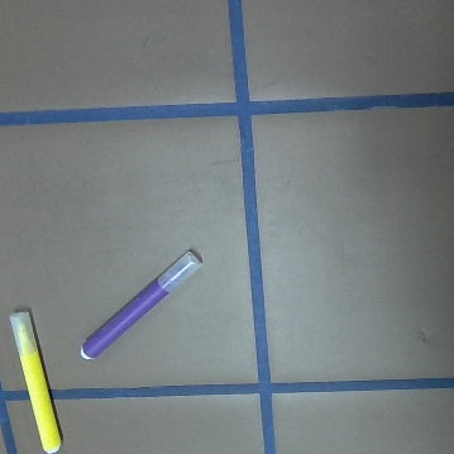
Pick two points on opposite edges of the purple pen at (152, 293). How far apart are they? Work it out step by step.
Actual size ~ 13.5 cm
Opposite edges: (81, 356), (196, 256)
Size in the image = sqrt((196 - 81)**2 + (356 - 256)**2) = 152 px
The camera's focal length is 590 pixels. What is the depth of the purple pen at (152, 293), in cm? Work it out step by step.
Distance = focal length * actual size / size in the image = 590 * 13.5 / 152 = 52.4 cm
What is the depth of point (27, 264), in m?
0.491
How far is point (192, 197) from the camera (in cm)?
47.0
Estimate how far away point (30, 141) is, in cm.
46.1
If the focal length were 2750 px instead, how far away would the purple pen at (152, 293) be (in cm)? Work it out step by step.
Distance = focal length * actual size / size in the image = 2750 * 13.5 / 152 = 244.2 cm
